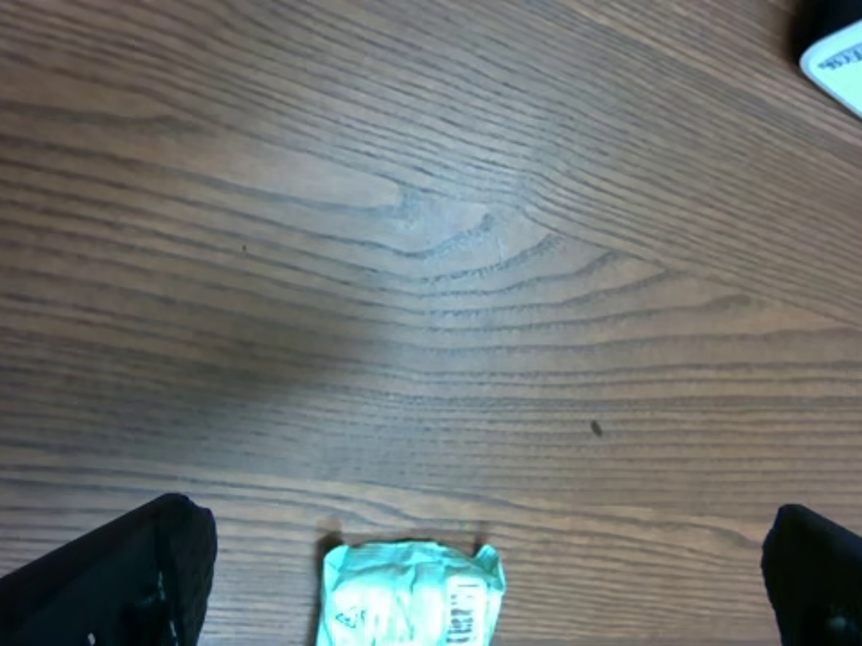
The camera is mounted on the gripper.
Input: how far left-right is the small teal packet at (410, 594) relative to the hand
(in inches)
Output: left: 1.1 in
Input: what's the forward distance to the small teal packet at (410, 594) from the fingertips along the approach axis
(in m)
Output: 0.093 m
